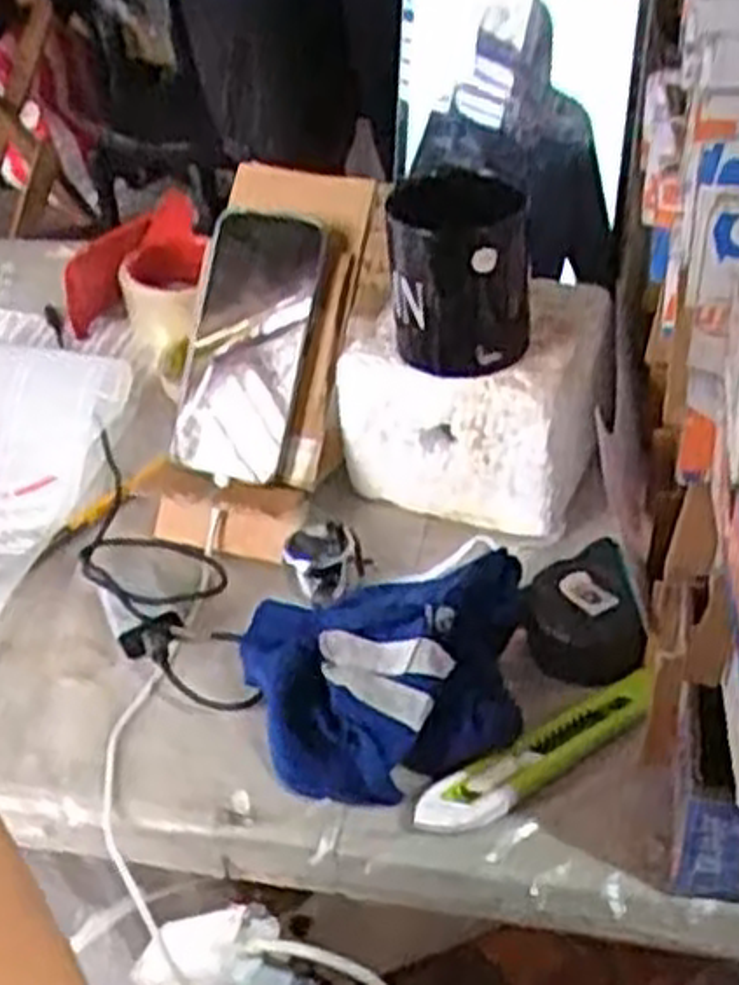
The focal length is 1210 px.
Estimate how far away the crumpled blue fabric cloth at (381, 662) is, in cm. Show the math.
Opposite edges: (240, 638), (511, 638)
Physical size parallel to the image plane ≈ 14.4 cm
Size in pixels = 511 − 240 = 271 px
Depth = focal length × physical size / size in pixels = 1210 × 14.4 / 271 = 64.3 cm
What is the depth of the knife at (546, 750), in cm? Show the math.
Opposite edges: (413, 827), (652, 689)
Physical size parallel to the image plane ≈ 14.0 cm
Size in pixels = √((652 − 413)² + (827 − 689)²) = 276 px
Depth = focal length × physical size / size in pixels = 1210 × 14.0 / 276 = 61.4 cm
